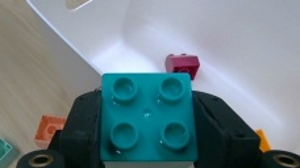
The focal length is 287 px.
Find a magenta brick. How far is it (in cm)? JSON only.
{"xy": [183, 65], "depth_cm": 32.9}
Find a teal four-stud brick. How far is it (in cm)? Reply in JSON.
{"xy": [147, 121], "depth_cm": 9.5}
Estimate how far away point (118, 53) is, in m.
0.376
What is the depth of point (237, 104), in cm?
33.3
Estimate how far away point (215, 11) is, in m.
0.315
